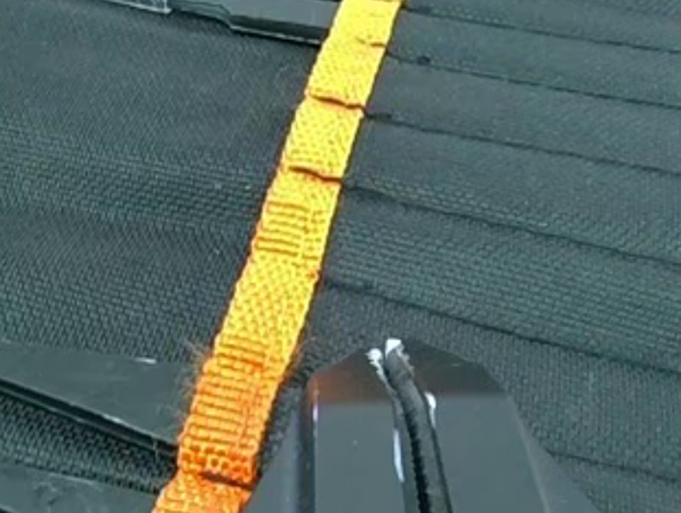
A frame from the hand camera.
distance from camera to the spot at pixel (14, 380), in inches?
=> About 4 in
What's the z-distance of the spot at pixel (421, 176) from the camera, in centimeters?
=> About 12 cm
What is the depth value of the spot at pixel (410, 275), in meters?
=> About 0.11 m
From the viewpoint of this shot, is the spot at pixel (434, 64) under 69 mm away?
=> Nope
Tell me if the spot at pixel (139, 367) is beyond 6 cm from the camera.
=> Yep
